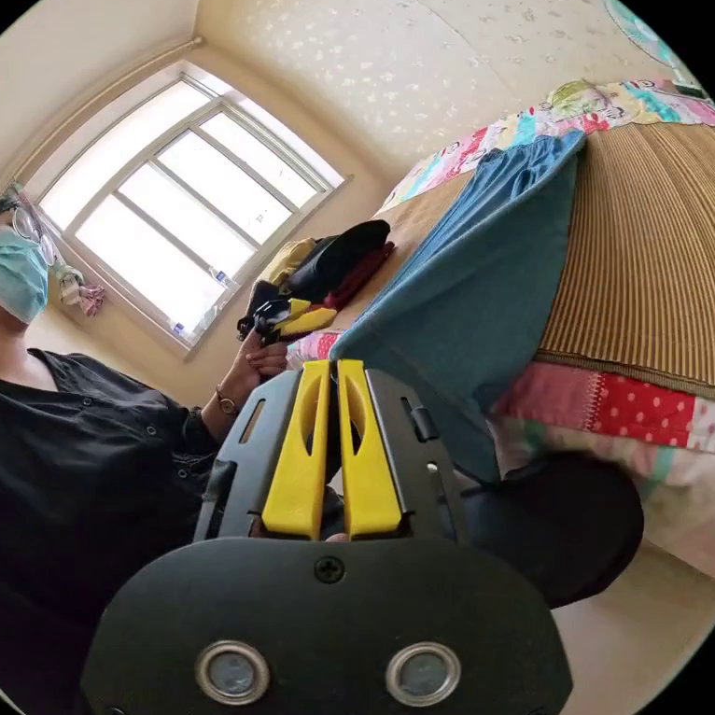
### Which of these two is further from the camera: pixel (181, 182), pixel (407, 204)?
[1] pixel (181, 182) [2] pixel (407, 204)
1

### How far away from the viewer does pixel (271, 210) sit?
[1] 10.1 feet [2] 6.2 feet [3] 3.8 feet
2

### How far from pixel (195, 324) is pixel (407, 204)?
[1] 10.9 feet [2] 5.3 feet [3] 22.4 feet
2

